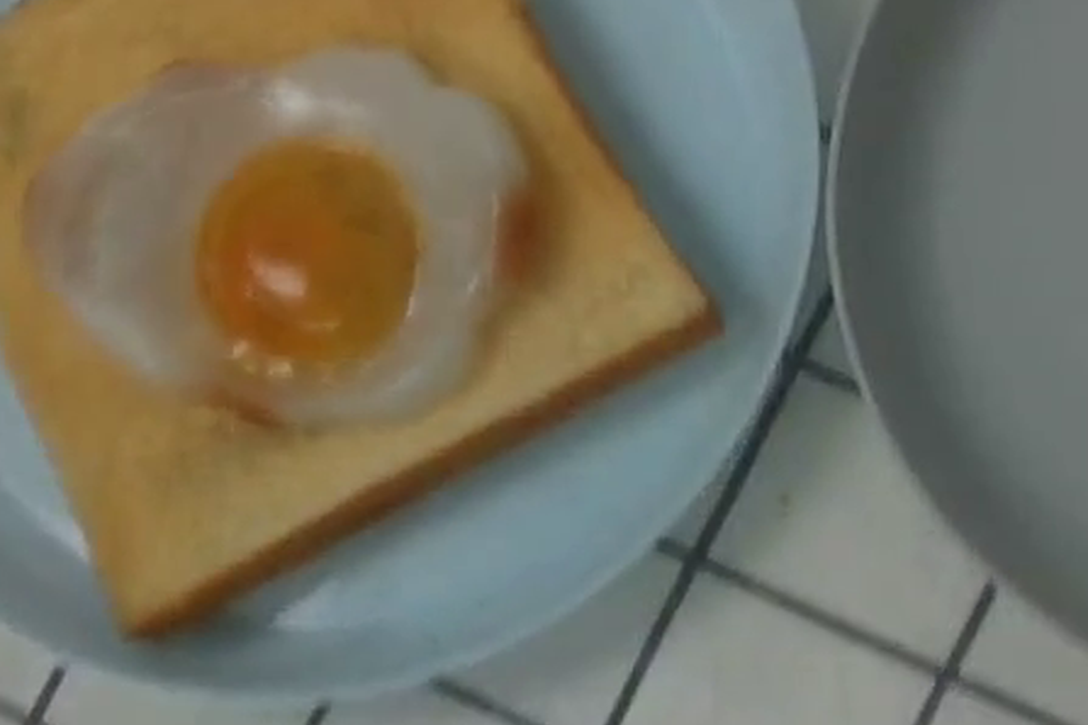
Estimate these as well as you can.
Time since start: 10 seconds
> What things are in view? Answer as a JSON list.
["fried egg", "slice of bread", "light blue plate", "round grey object", "white surface with dark grid lines"]
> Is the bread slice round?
No, the bread slice has straight edges and square corners.
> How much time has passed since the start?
10 seconds
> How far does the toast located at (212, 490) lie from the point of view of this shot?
37.9 cm
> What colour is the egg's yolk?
Orange-yellow
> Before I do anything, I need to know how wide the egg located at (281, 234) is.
8.3 cm
